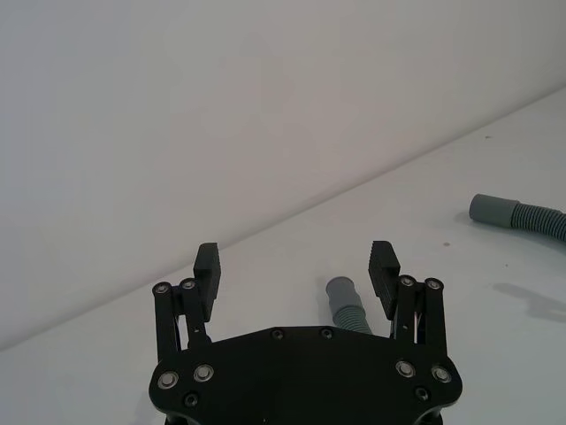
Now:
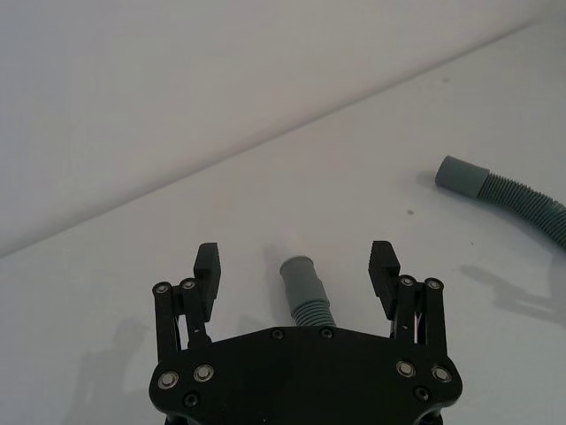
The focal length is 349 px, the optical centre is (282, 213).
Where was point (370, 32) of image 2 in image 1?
[401, 108]
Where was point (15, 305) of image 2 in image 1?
[138, 321]
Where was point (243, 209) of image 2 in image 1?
[301, 252]
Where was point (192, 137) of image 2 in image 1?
[261, 201]
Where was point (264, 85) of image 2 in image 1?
[315, 158]
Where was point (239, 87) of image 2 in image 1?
[294, 161]
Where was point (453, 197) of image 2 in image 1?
[489, 230]
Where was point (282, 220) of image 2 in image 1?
[332, 257]
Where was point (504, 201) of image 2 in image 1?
[538, 227]
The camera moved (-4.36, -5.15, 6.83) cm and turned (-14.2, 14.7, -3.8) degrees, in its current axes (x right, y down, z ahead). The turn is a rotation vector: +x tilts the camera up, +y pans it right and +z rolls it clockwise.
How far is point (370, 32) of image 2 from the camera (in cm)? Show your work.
In image 1: (401, 108)
Lens distortion: small
Without the rotation = (401, 108) rotated by (14.2, -14.7, 3.8) degrees = (324, 19)
Shift in x = 324 − 370 = -46 px
Pixels from centre = 324 − 282 = 42 px
Depth = (focal length × move right − pixels from centre × move ahead) ÷ shift = (349 × (-4.36) − 42 × 6.83) ÷ (-46) = (-1521.64 − 286.86) ÷ (-46) = -1808.5 ÷ (-46) = 39.3 cm
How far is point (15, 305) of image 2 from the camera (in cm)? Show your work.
In image 1: (138, 321)
Lens distortion: small
Without the rotation = (138, 321) rotated by (14.2, -14.7, 3.8) degrees = (23, 226)
Shift in y = 226 − 305 = -79 px
Pixels from centre = 226 − 213 = 13 px
Depth = (focal length × move down − pixels from centre × move ahead) ÷ shift = (349 × (-5.15) − 13 × 6.83) ÷ (-79) = (-1797.35 − 88.79) ÷ (-79) = -1886.14 ÷ (-79) = 23.9 cm
